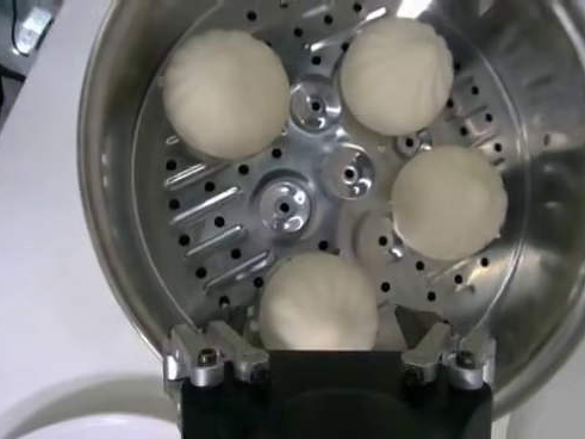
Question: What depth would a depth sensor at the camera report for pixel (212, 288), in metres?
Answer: 0.247

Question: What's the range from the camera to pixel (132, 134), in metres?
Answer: 0.233

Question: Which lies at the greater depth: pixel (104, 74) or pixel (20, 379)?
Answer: pixel (20, 379)

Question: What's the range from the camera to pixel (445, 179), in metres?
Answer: 0.243

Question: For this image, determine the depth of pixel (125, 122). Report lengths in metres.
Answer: 0.218

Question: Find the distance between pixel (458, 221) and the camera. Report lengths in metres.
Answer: 0.240

